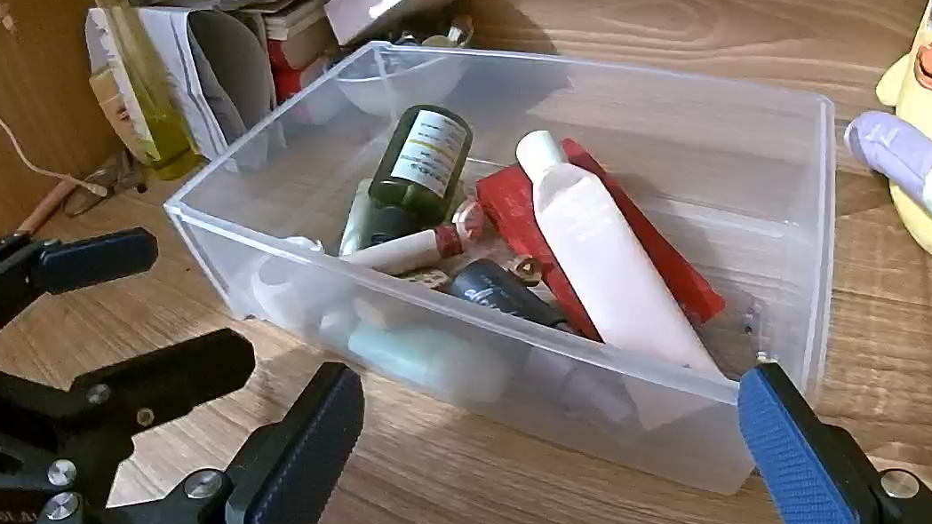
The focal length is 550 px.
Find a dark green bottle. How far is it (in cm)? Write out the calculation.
Position in the image: (421, 166)
Opposite edges: (387, 145), (459, 178)
Span in the image = sqrt((459 - 387)^2 + (178 - 145)^2) = 79 px
Physical span ≈ 4.0 cm
Distance = focal length * physical span / span in the image = 550 * 4.0 / 79 = 27.8 cm
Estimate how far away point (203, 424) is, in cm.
20.4
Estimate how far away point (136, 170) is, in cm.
37.8
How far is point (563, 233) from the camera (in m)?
0.222
